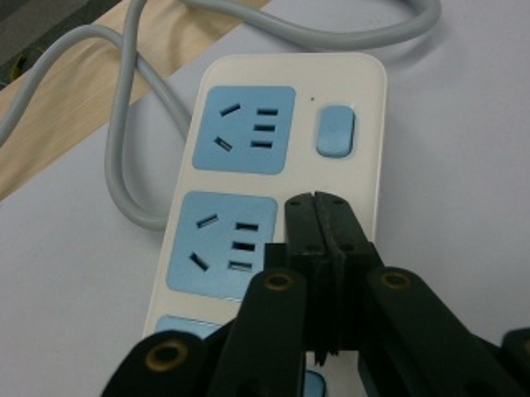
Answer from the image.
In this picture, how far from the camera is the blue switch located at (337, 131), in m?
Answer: 0.119 meters.
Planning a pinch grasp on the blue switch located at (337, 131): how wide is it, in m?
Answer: 0.011 meters.
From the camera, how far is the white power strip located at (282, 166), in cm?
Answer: 12.1 centimeters.
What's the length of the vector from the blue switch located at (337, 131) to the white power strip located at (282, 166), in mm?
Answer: 22 millimeters.
